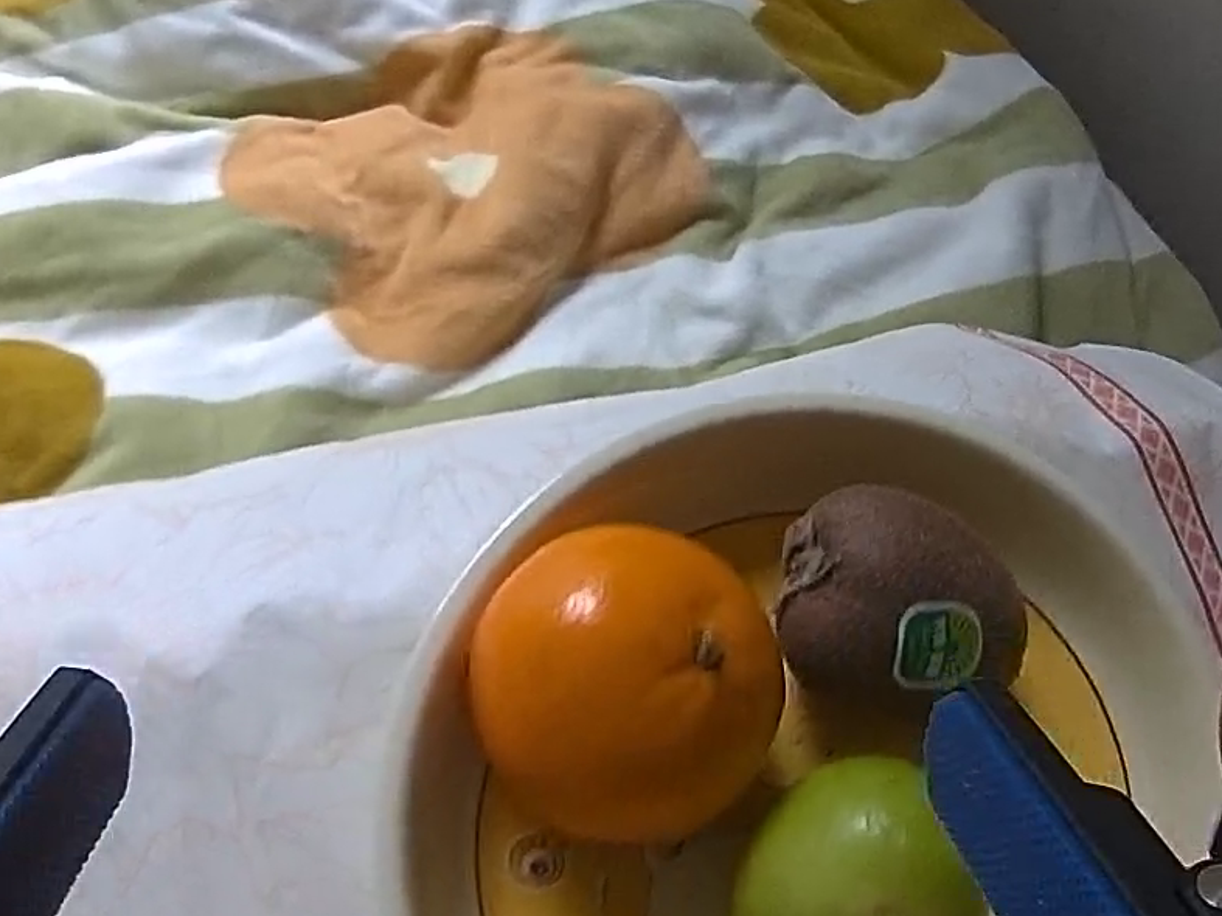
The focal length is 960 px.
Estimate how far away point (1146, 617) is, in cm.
19.8
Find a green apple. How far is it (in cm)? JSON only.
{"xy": [859, 907], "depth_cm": 14.1}
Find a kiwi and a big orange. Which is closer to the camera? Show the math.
Kiwi: pixel (876, 548), depth ≈ 18.4 cm
Big orange: pixel (626, 676), depth ≈ 15.6 cm
Depths: 15.6 < 18.4
Closer: big orange
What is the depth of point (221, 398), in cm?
44.7
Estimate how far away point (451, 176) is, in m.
0.542
